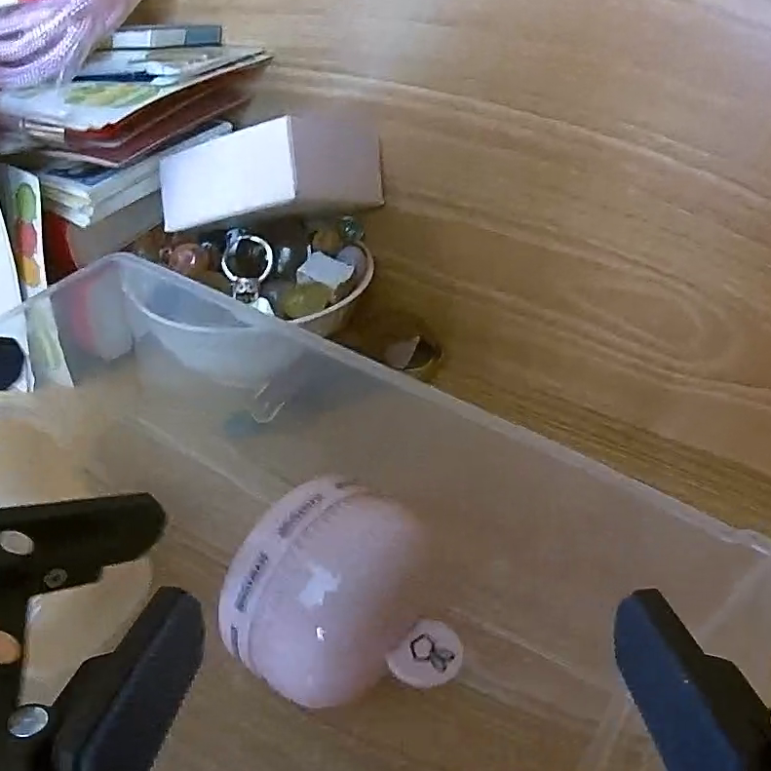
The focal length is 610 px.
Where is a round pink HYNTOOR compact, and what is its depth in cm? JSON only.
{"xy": [320, 597], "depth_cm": 13.7}
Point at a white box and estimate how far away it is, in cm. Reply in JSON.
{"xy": [293, 166], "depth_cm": 20.2}
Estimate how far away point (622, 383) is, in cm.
27.8
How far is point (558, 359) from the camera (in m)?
0.28
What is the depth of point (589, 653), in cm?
19.3
